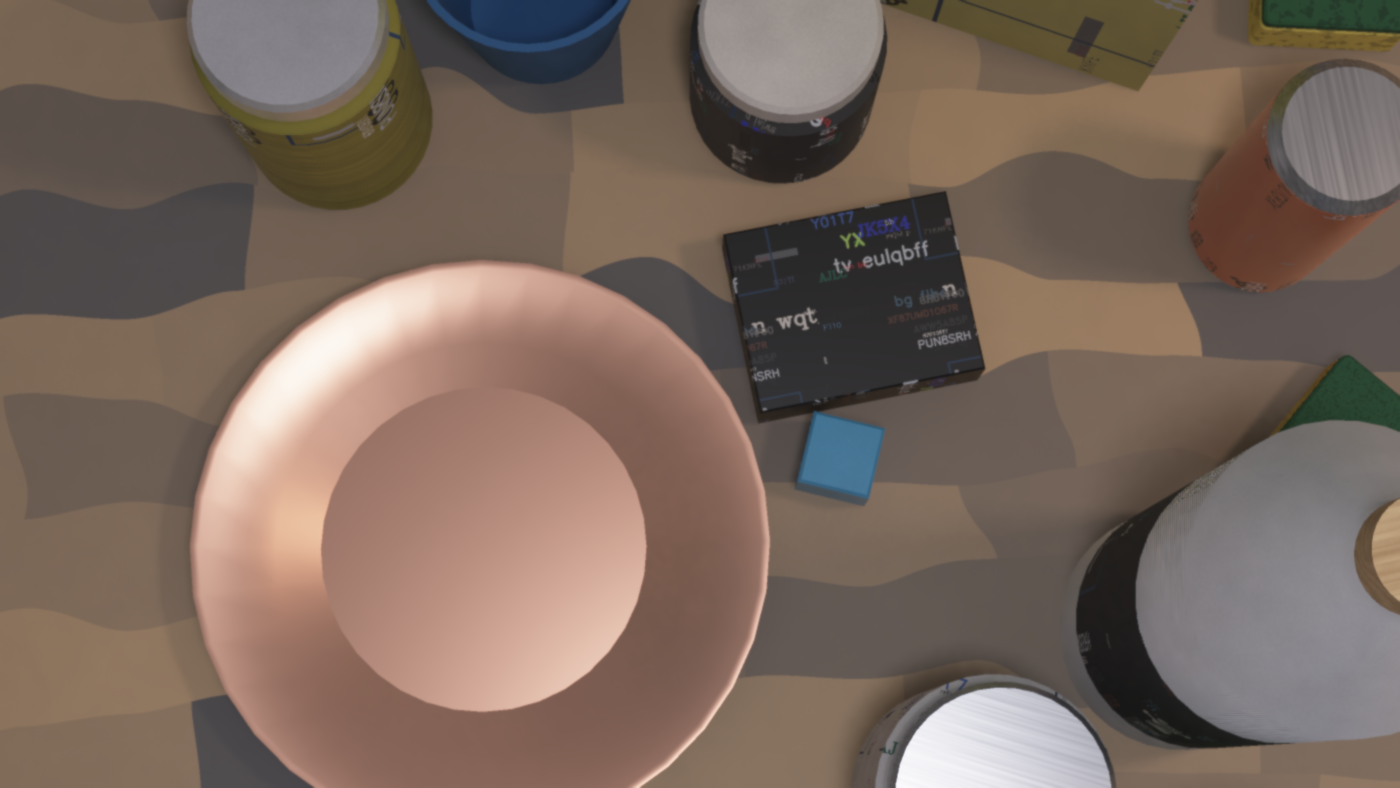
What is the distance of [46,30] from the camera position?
934 millimetres

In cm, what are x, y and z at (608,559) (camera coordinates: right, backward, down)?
(-3.4, -89.9, 6.1)

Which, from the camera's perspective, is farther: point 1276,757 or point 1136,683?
point 1276,757

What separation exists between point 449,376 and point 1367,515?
396 mm

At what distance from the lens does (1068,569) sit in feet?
2.965

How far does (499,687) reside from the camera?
35.10 inches

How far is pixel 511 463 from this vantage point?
35.61 inches

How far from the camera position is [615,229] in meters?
0.923

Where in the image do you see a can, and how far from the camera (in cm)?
[1301,177], 79.0 cm

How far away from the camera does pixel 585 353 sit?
90.3 cm

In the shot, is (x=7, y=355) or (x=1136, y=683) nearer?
(x=1136, y=683)

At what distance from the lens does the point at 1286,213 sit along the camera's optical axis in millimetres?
813

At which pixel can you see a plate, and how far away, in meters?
(479,537), 0.900 meters

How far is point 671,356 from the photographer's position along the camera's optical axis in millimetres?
897

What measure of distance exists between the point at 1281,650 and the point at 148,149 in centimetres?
48.8

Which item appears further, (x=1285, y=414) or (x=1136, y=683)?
(x=1285, y=414)

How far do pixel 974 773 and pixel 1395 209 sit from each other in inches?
12.24

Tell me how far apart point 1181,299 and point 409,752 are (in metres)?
0.334

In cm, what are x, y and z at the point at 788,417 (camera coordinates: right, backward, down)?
(3.3, -91.0, 0.9)
